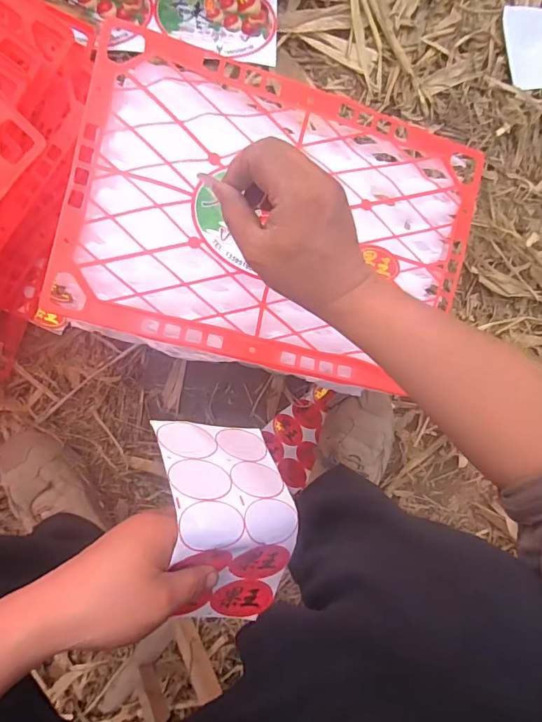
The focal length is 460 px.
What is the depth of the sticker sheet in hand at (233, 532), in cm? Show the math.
Edges: (219, 426), (244, 619)
Actual size ≈ 17.1 cm
Apparent size = sqrt((244 - 219)^2 + (619 - 426)^2) = 195 px
Depth = focal length * actual size / apparent size = 460 * 17.1 / 195 = 40.3 cm
